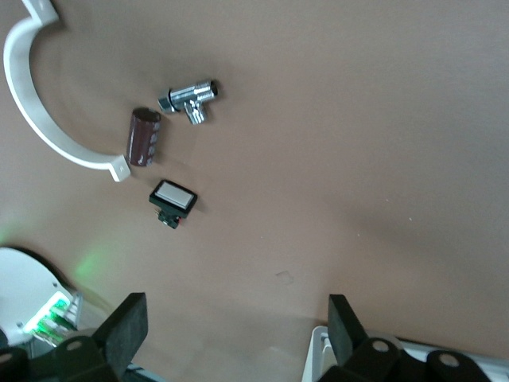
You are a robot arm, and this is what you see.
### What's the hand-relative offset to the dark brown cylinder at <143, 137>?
It needs 11.1cm left, 10.8cm up and 17.5cm forward.

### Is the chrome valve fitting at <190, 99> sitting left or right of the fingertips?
Hmm, left.

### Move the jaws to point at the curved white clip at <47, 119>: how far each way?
24.3cm left and 13.4cm up to line up with the curved white clip at <47, 119>.

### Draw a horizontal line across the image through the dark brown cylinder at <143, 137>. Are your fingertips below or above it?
In the image, the fingertips are below the dark brown cylinder at <143, 137>.

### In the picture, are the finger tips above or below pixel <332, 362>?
In the picture, the finger tips are above pixel <332, 362>.

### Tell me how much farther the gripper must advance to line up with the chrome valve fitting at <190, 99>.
Around 14.5cm to go.

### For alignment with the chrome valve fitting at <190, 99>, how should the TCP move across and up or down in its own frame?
The in-plane displacement from the gripper axis to the chrome valve fitting at <190, 99> amounts to 5.4cm left and 14.2cm up.

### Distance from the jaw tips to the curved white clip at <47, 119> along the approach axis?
Around 21.7cm to go.

